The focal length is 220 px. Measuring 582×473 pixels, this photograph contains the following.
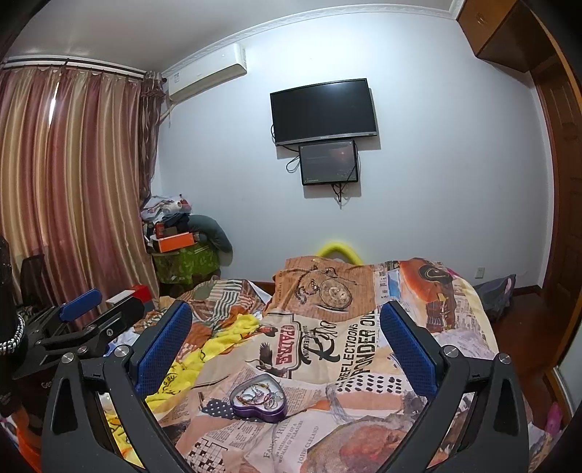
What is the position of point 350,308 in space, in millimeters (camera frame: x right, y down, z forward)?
(233, 237, 742)

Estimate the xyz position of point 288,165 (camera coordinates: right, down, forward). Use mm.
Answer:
(33, -563, 1609)

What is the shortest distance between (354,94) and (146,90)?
78.37 inches

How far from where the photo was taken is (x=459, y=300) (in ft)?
1.898

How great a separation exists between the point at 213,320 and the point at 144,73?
247.0 cm

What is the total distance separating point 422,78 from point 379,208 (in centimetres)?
108.4

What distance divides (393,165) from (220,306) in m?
1.405

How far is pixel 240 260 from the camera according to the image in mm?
1953

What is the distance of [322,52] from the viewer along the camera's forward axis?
127.0 centimetres

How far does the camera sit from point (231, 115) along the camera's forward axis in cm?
165.7

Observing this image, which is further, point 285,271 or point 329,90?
point 329,90

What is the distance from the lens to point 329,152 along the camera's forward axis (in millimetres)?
1410

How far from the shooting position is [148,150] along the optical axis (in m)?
1.818

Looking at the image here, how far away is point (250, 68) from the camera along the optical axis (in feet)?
4.884

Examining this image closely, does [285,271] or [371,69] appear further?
[371,69]

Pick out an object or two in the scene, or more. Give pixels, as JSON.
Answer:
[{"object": "crumpled yellow blanket", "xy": [218, 349]}]

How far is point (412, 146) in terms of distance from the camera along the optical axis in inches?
49.90

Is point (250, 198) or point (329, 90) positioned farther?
point (250, 198)
